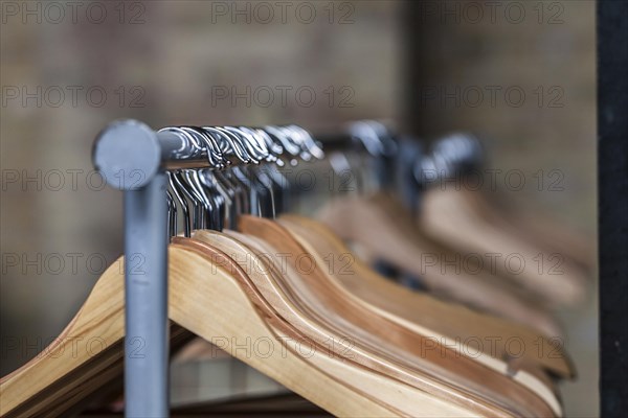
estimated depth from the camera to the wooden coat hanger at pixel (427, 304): 110.3cm
